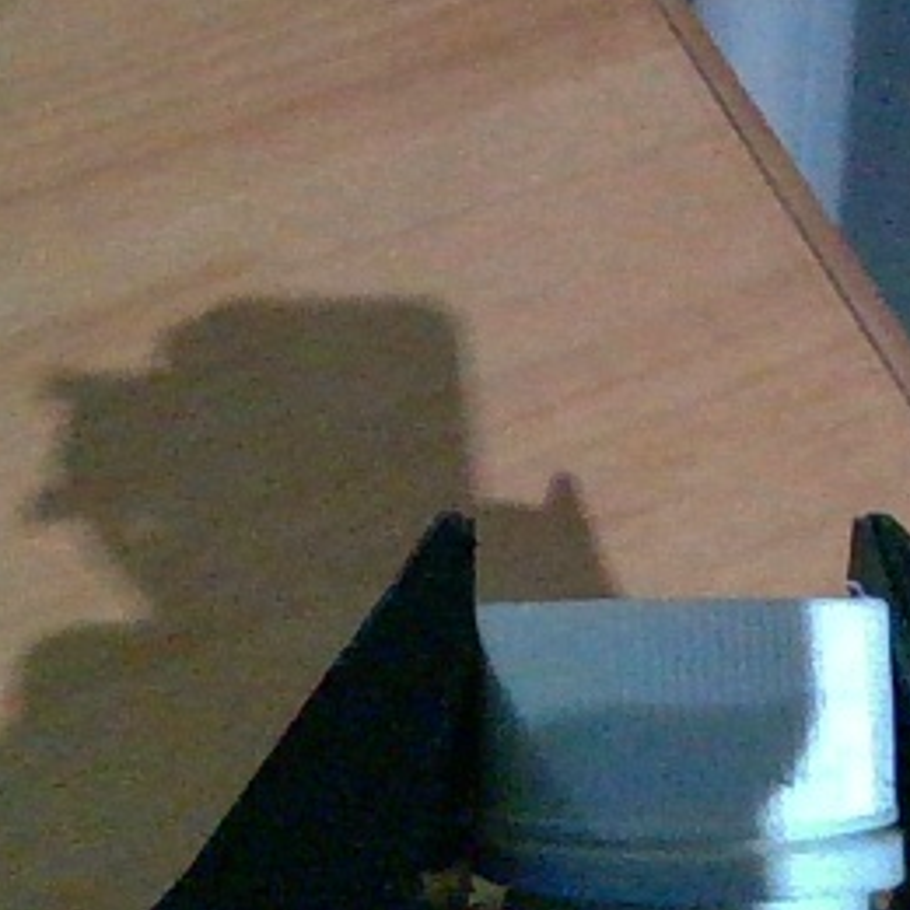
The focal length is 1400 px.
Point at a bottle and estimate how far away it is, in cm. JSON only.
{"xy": [694, 855], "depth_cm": 7.8}
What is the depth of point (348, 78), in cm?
29.4
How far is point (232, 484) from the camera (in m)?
0.229
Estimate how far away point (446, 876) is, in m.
0.084
